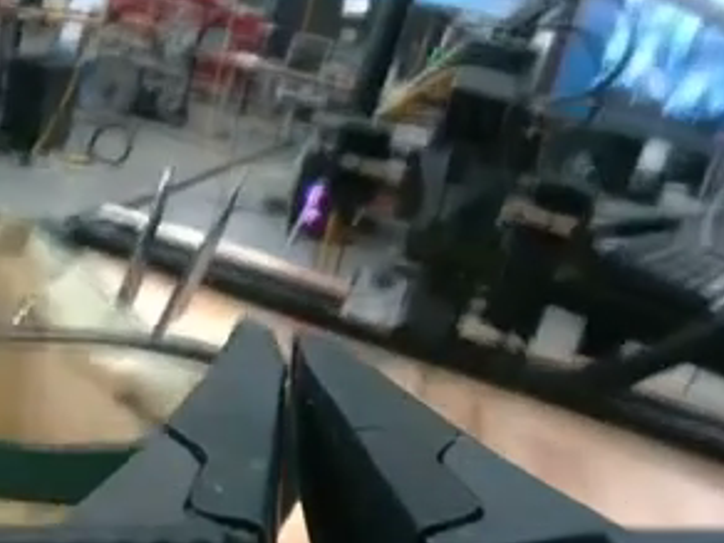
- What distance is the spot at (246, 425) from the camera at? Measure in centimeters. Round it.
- Around 8 centimetres.
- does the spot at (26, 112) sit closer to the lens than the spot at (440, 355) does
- No.
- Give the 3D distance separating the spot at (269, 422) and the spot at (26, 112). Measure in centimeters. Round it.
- That's roughly 375 centimetres.
